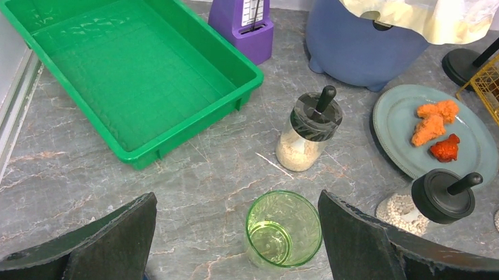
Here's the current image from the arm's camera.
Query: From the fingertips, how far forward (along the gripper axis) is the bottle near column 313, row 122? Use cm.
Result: 18.4
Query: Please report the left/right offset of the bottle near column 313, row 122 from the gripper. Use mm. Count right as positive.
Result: 91
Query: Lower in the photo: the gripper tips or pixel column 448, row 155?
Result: the gripper tips
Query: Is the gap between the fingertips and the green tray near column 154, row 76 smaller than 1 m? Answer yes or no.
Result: yes
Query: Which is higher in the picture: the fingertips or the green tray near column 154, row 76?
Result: the green tray near column 154, row 76
